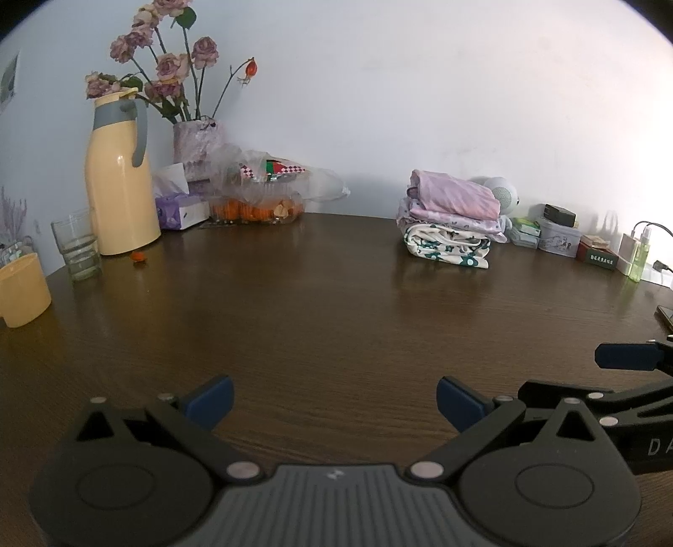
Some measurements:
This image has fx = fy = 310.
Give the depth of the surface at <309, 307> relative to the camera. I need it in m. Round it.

0.33

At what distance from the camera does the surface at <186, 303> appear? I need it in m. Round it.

0.33

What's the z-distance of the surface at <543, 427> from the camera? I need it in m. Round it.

0.07

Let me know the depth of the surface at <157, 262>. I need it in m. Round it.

0.44

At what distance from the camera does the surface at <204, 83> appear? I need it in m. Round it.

0.61

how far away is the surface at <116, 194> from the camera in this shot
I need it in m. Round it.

0.43

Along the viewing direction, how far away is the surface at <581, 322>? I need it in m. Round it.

0.31

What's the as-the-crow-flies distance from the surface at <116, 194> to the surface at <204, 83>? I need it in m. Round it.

0.42

